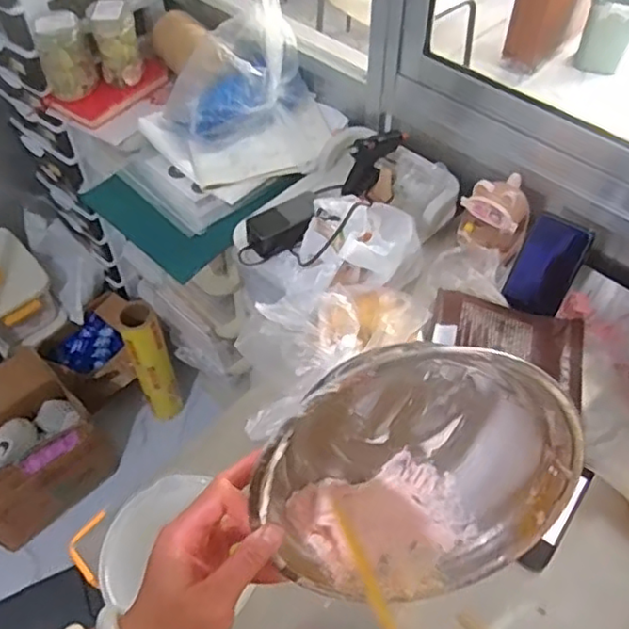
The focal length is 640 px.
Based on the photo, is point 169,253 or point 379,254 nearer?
point 379,254

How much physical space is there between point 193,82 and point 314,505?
87.4cm

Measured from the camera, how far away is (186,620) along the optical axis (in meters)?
0.392

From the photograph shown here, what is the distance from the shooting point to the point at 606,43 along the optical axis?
235.1 cm

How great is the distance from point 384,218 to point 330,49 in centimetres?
40.7

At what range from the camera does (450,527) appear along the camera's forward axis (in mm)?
508

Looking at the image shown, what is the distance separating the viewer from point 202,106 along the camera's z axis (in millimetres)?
1127

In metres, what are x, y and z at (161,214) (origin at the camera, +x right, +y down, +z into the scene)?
(-0.261, -0.171, 1.079)

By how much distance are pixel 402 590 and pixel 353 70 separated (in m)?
0.955

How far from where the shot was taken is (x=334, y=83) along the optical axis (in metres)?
1.181

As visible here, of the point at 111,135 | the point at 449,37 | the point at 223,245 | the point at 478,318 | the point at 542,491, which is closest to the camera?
the point at 542,491

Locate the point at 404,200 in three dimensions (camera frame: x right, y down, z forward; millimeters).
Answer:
(143, -182, 1009)

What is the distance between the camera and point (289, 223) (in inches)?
38.54

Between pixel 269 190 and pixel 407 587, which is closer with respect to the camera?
pixel 407 587

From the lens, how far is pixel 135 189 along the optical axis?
3.648 feet

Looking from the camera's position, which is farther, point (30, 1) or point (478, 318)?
point (30, 1)

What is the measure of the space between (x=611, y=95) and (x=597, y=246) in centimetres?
183.1

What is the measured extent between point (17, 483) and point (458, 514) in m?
1.088

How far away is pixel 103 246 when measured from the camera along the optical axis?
157.9 centimetres

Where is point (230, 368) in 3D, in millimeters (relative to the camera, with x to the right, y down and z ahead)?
(-178, 114, 1344)

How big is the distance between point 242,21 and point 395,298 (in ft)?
2.161

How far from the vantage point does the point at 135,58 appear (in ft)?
3.953

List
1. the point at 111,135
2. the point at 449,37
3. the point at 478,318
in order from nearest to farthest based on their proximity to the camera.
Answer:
the point at 478,318 < the point at 111,135 < the point at 449,37
